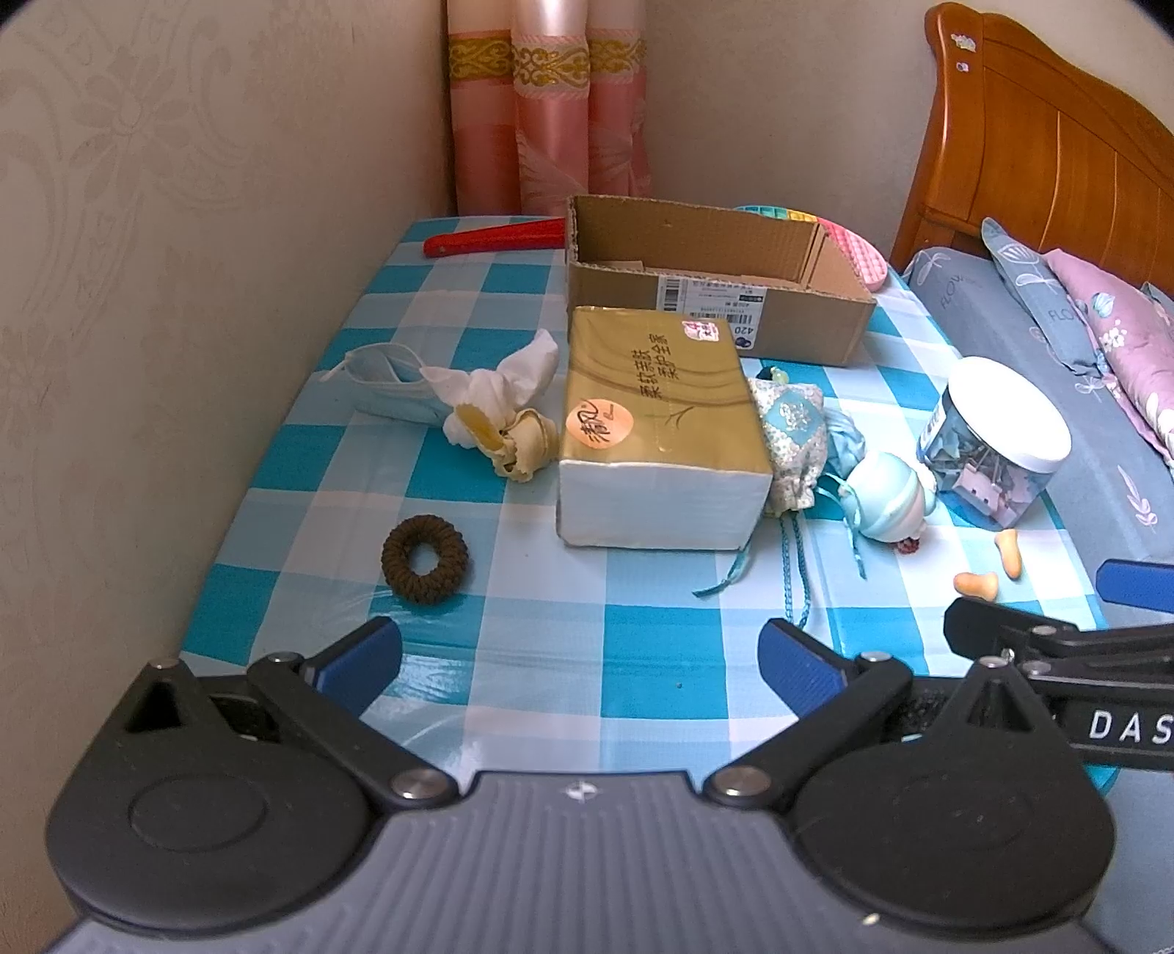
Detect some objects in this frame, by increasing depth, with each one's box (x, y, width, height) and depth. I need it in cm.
1. peanut: [953, 572, 46, 30]; 24.0 cm
2. light blue ball ornament: [838, 451, 98, 92]; 24.7 cm
3. brown hair tie: [382, 514, 87, 91]; 24.9 cm
4. peanut: [994, 528, 29, 52]; 26.2 cm
5. floral fabric sachet: [748, 379, 80, 138]; 26.7 cm
6. white face mask: [321, 342, 130, 85]; 30.1 cm
7. crumpled white tissue: [420, 329, 138, 119]; 31.2 cm
8. open cardboard box: [566, 195, 309, 170]; 33.0 cm

